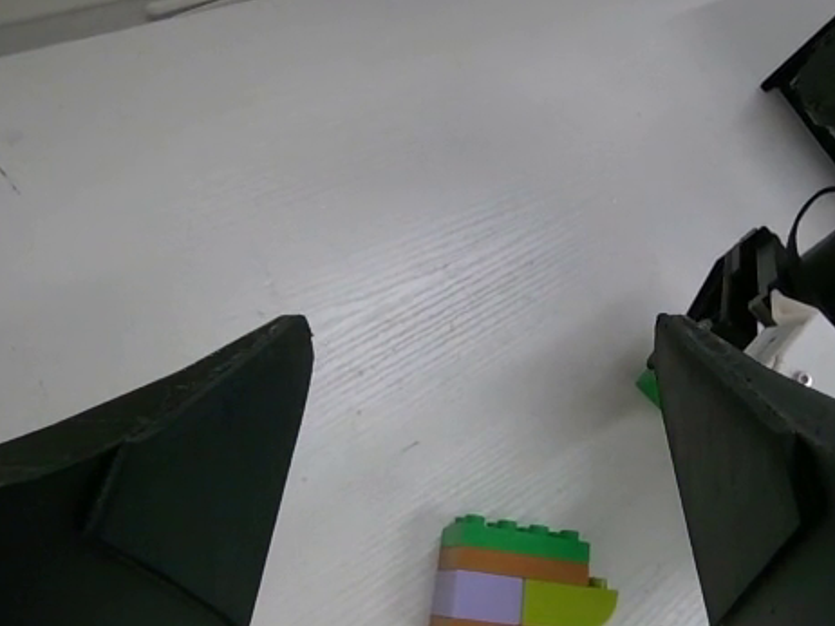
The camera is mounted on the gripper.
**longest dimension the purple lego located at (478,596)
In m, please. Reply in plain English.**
The maximum extent of the purple lego located at (478,596) is roughly 0.038 m.

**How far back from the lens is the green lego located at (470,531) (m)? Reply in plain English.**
In camera coordinates, the green lego located at (470,531) has a depth of 0.318 m.

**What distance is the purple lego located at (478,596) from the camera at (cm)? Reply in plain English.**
The purple lego located at (478,596) appears at a camera distance of 30.6 cm.

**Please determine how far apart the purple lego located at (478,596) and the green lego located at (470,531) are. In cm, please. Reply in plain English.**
As the crow flies, the purple lego located at (478,596) to the green lego located at (470,531) is 2.7 cm.

